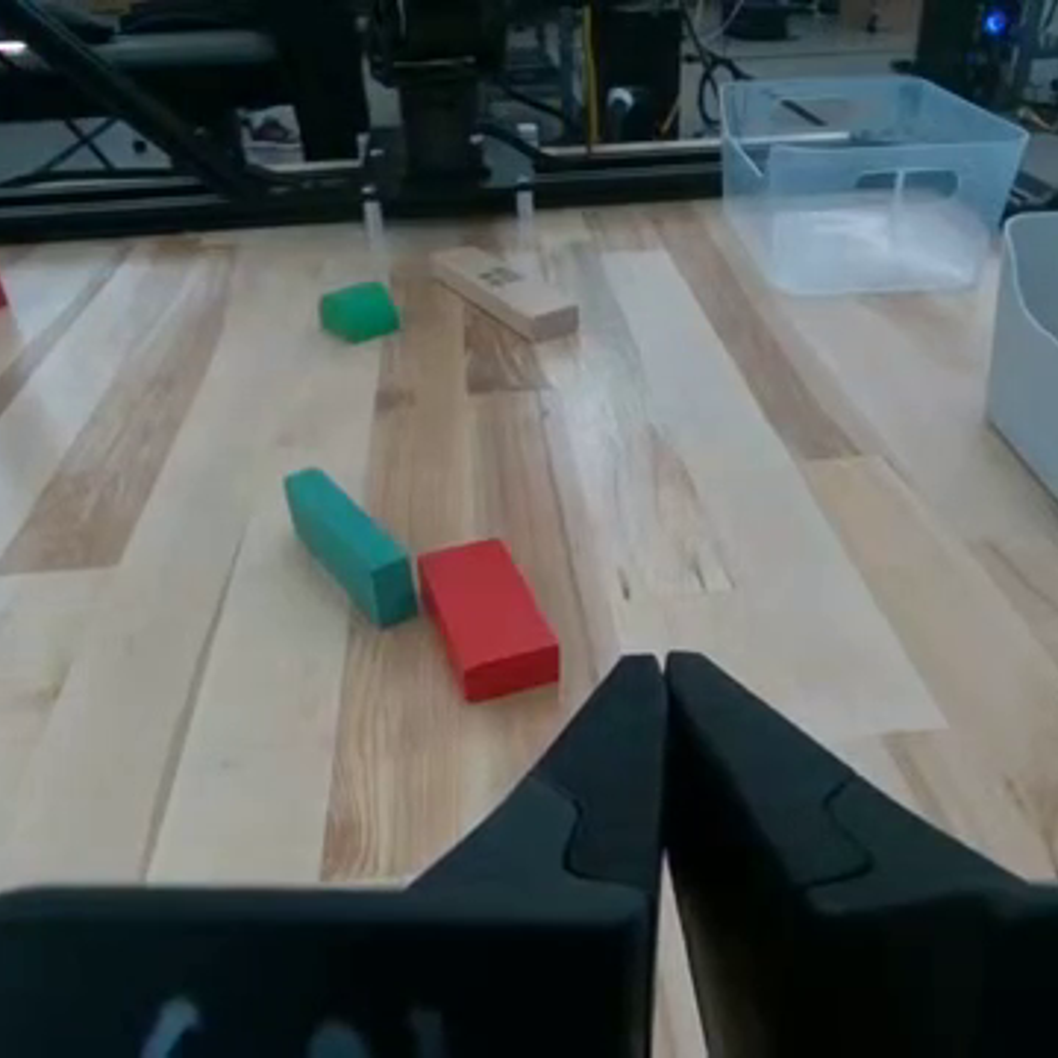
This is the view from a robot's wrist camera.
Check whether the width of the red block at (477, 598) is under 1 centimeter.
no

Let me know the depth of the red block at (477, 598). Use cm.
Roughly 30.5 centimeters from the viewpoint.

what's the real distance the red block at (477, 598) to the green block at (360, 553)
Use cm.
Roughly 4.3 centimeters.

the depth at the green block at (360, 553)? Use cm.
About 31.2 centimeters.

